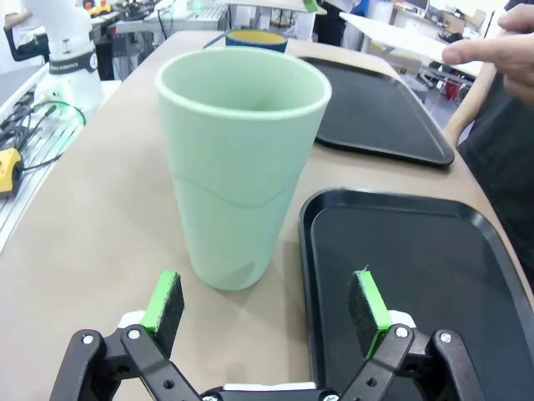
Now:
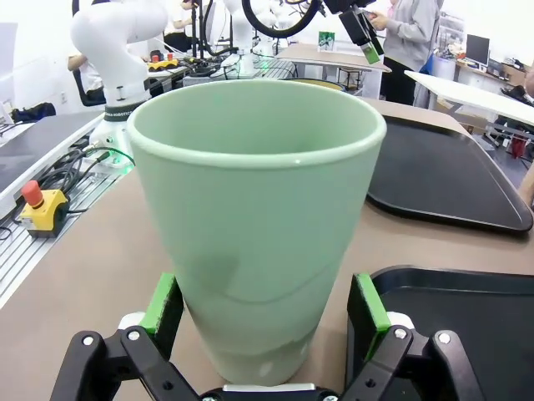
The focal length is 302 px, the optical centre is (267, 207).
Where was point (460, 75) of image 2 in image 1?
[396, 18]
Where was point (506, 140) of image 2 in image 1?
[440, 82]
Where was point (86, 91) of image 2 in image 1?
[17, 46]
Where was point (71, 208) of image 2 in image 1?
[25, 165]
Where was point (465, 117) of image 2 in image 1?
[399, 58]
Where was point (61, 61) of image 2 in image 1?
out of view
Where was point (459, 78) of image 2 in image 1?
[395, 21]
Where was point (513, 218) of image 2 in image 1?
[436, 153]
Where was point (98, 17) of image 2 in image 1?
out of view
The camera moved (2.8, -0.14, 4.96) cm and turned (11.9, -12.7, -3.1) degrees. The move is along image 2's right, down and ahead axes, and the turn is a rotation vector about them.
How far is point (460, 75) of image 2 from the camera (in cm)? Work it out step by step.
Same point in image 1: (396, 18)
Lens distortion: too large to triangulate
Depth by eye ≈ 301.4 cm
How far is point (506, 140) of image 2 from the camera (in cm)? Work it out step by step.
Same point in image 1: (440, 82)
Lens distortion: too large to triangulate
Depth by eye ≈ 262.0 cm
